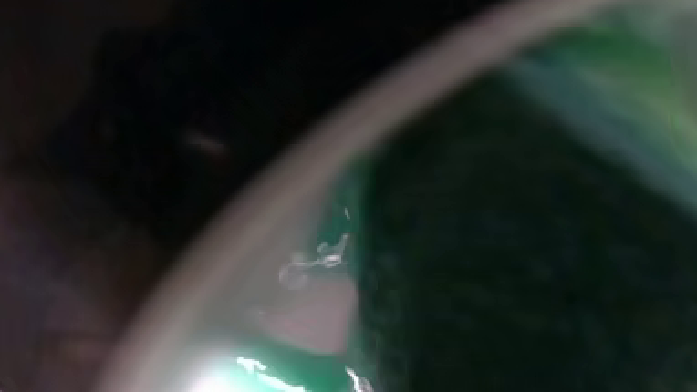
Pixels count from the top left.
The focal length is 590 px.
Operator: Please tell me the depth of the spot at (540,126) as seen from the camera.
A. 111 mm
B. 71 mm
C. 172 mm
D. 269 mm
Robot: B
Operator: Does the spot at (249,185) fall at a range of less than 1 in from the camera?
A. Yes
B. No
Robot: B
